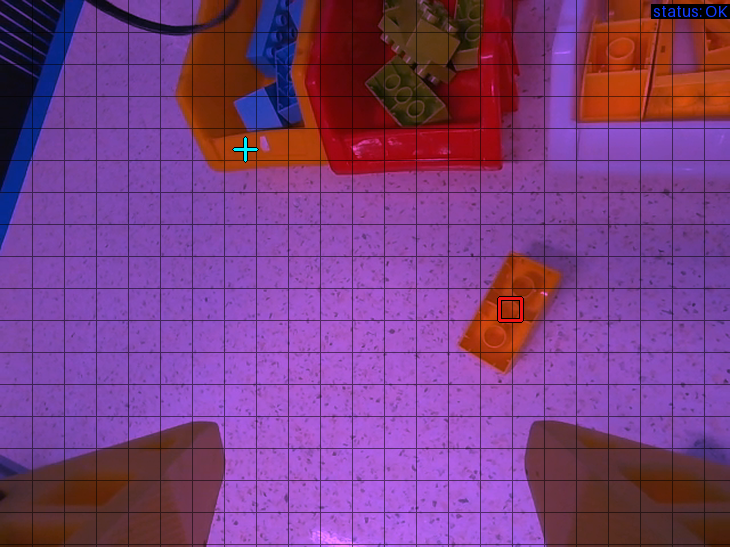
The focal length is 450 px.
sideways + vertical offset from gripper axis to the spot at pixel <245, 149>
0.099 m left, 0.007 m up
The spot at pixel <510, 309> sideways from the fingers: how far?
0.079 m right
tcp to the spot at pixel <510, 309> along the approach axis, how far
0.150 m
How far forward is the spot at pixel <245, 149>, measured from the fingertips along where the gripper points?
0.293 m
